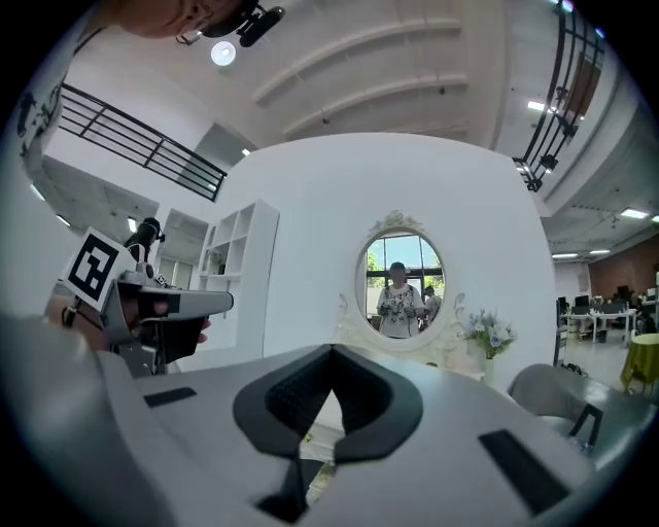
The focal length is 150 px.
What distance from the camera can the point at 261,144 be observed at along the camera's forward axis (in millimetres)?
3243

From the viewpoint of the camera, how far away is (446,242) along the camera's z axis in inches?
24.94

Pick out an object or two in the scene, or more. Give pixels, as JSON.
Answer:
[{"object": "chair", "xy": [546, 396]}, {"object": "mirror", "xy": [401, 286]}]

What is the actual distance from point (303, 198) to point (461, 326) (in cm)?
127.3

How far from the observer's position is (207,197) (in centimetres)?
228.4

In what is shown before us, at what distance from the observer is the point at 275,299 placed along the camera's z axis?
41.68 inches

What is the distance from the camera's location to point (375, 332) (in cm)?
69.9

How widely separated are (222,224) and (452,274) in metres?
1.869

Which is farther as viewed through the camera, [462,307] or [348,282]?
[348,282]

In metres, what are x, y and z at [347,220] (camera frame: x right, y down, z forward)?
(0.093, -0.285, 0.907)

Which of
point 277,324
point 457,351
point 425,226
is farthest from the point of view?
point 277,324

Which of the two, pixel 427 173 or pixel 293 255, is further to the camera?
pixel 293 255

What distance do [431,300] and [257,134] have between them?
5.035 m

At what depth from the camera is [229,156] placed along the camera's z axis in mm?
2929

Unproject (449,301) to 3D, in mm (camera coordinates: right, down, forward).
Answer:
(513, 144, 579)

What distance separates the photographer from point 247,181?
171.8cm

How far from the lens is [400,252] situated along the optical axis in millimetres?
753

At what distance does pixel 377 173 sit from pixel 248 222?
1.074 m
